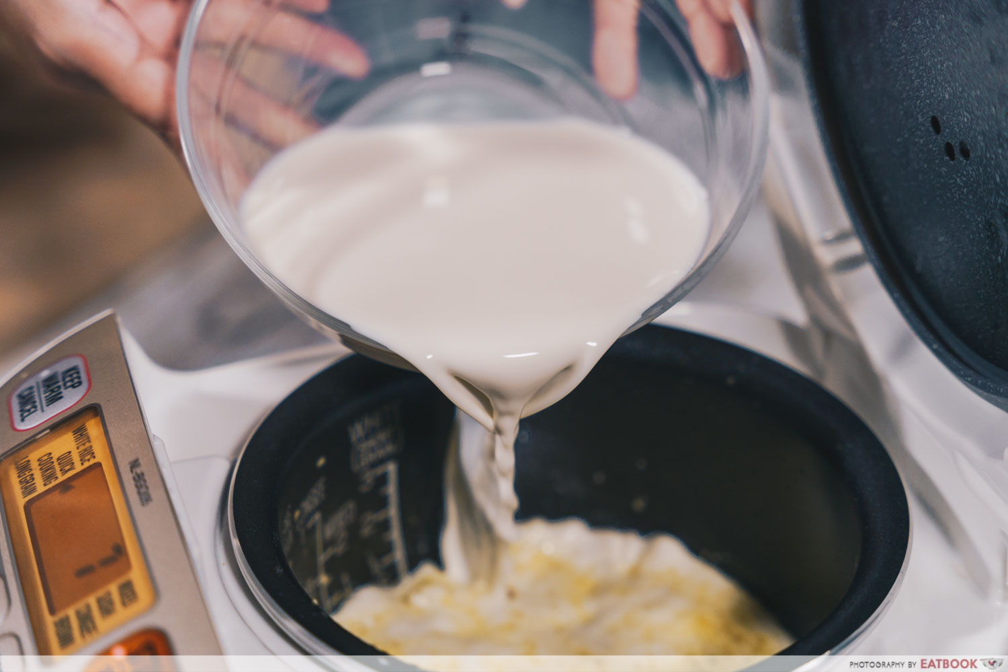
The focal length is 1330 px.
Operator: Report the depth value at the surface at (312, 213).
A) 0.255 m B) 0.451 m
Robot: B)
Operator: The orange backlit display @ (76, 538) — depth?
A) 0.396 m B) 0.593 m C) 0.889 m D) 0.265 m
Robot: A)
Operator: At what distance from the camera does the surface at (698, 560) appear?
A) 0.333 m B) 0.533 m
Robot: B)
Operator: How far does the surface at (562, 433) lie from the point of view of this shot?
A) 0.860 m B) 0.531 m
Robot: B)
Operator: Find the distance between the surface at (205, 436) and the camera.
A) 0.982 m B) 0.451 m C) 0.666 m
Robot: B)
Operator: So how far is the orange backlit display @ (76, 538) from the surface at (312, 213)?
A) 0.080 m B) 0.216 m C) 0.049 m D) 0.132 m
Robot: D)
